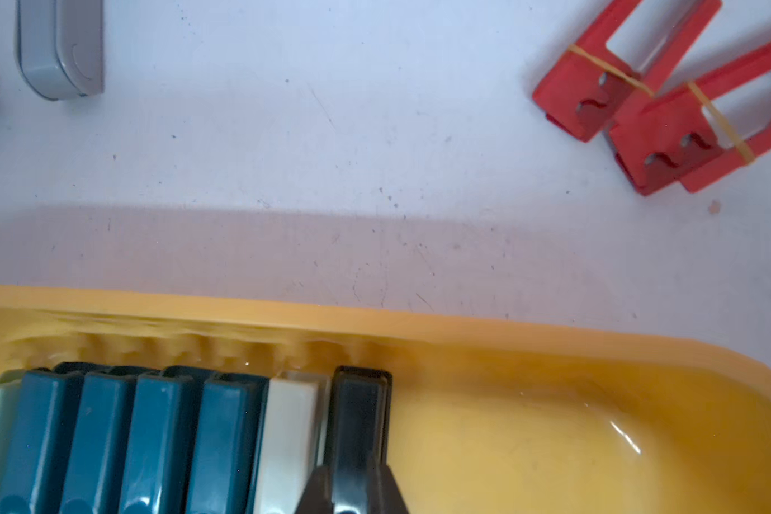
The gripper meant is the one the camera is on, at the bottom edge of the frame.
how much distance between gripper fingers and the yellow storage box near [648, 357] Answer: 89 mm in a straight line.
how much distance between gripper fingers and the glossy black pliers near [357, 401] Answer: 59 mm in a straight line.
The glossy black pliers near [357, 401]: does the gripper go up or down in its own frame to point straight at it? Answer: Move down.
